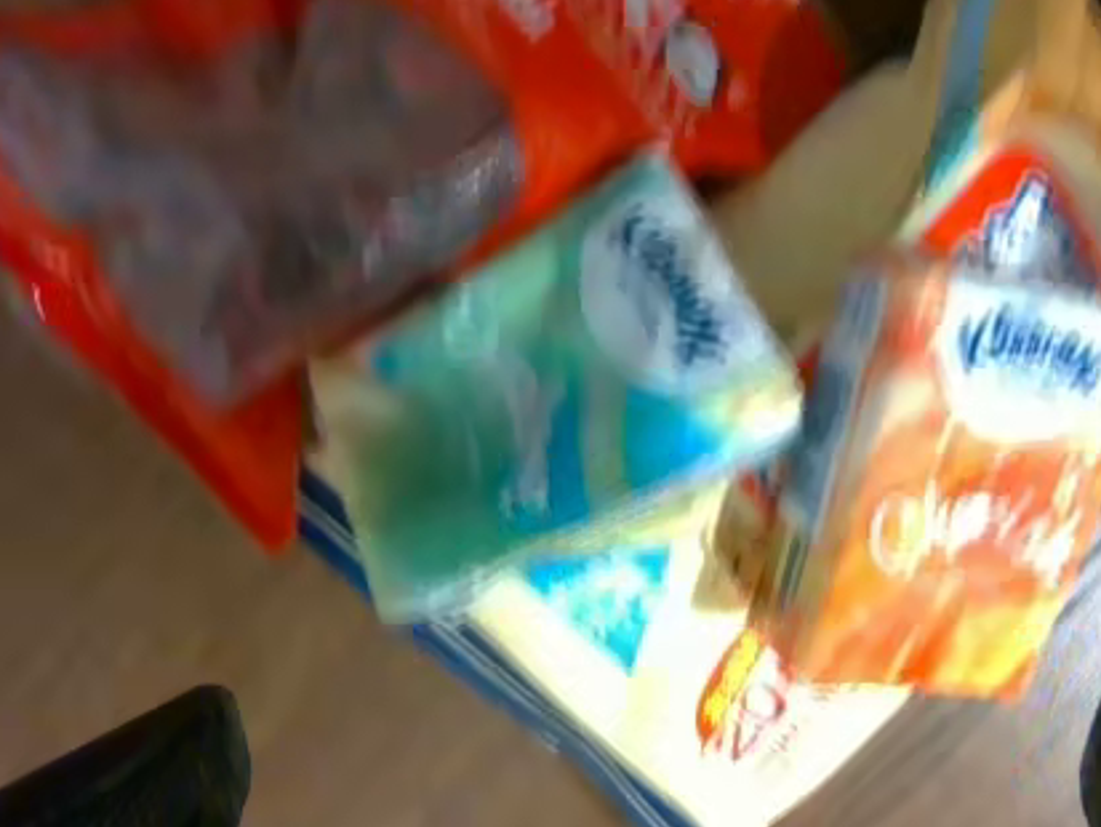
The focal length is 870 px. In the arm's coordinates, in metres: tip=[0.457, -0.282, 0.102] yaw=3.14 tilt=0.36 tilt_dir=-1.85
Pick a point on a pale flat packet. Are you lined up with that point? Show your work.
Pale flat packet: pixel (697, 676)
Going straight down, the gripper lands at: (624, 572)
Gap right in the picture ≈ 0.015 m
Gap up in the picture ≈ -0.024 m
Picture right, in the arm's axes = (cos(yaw), sin(yaw)) = (cos(3.14), sin(3.14)) = (-1.000, 0.002)
Picture up, in the arm's axes = (-sin(yaw), cos(yaw)) = (-0.002, -1.000)
Move = gap right × picture right + gap up × picture up = 0.015 × (-1.000, 0.002) + (-0.024) × (-0.002, -1.000) = (-0.015, 0.024) m
Goal = tip + move = (0.457, -0.282) + (-0.015, 0.024) = (0.442, -0.258) m
Distance to move = √((-0.015)² + 0.024²) = 0.028 m
Lined up (within 0.02 m)? 0.028 ≥ 0.02, so no
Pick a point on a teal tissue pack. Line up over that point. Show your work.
Teal tissue pack: pixel (563, 366)
Going straight down, the gripper lands at: (624, 572)
Gap right in the picture ≈ -0.011 m
Gap up in the picture ≈ 0.040 m
Picture right, in the arm's axes = (cos(yaw), sin(yaw)) = (cos(3.14), sin(3.14)) = (-1.000, 0.002)
Picture up, in the arm's axes = (-sin(yaw), cos(yaw)) = (-0.002, -1.000)
Move = gap right × picture right + gap up × picture up = -0.011 × (-1.000, 0.002) + 0.040 × (-0.002, -1.000) = (0.011, -0.040) m
Goal = tip + move = (0.457, -0.282) + (0.011, -0.040) = (0.468, -0.322) m
Distance to move = √(0.011² + (-0.040)²) = 0.041 m
Lined up before the move (within 0.02 m)? 0.041 ≥ 0.02, so no
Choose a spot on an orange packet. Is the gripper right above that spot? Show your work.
Orange packet: pixel (987, 449)
Going straight down, the gripper lands at: (624, 572)
Gap right in the picture ≈ 0.059 m
Gap up in the picture ≈ 0.026 m
Picture right, in the arm's axes = (cos(yaw), sin(yaw)) = (cos(3.14), sin(3.14)) = (-1.000, 0.002)
Picture up, in the arm's axes = (-sin(yaw), cos(yaw)) = (-0.002, -1.000)
Move = gap right × picture right + gap up × picture up = 0.059 × (-1.000, 0.002) + 0.026 × (-0.002, -1.000) = (-0.059, -0.026) m
Goal = tip + move = (0.457, -0.282) + (-0.059, -0.026) = (0.398, -0.308) m
Distance to move = √((-0.059)² + (-0.026)²) = 0.064 m
Lined up (within 0.02 m)? 0.064 ≥ 0.02, so no
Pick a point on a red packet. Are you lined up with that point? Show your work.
Red packet: pixel (217, 158)
Going straight down, the gripper lands at: (624, 572)
Gap right in the picture ≈ -0.066 m
Gap up in the picture ≈ 0.073 m
Picture right, in the arm's axes = (cos(yaw), sin(yaw)) = (cos(3.14), sin(3.14)) = (-1.000, 0.002)
Picture up, in the arm's axes = (-sin(yaw), cos(yaw)) = (-0.002, -1.000)
Move = gap right × picture right + gap up × picture up = -0.066 × (-1.000, 0.002) + 0.073 × (-0.002, -1.000) = (0.066, -0.073) m
Goal = tip + move = (0.457, -0.282) + (0.066, -0.073) = (0.523, -0.355) m
Distance to move = √(0.066² + (-0.073)²) = 0.098 m
Lined up (within 0.02 m)? 0.098 ≥ 0.02, so no
